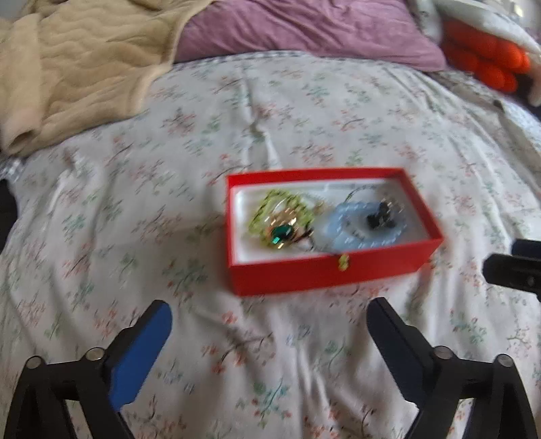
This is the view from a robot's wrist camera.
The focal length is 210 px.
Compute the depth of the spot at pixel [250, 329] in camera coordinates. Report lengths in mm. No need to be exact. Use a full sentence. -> The spot at pixel [250, 329] lies at roughly 188 mm from the camera.
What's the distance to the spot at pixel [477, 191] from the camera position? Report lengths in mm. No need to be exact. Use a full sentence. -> From the viewpoint of this photo, the spot at pixel [477, 191] is 276 mm away.
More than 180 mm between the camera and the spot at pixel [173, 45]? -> yes
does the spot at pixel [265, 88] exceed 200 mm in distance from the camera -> yes
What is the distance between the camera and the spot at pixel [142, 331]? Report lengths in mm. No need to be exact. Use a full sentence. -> The spot at pixel [142, 331] is at a depth of 80 mm.
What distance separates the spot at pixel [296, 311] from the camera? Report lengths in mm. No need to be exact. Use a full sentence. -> Measured from the camera, the spot at pixel [296, 311] is 199 mm away.
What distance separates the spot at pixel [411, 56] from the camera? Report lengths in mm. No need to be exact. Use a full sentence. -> The spot at pixel [411, 56] has a depth from the camera of 513 mm.
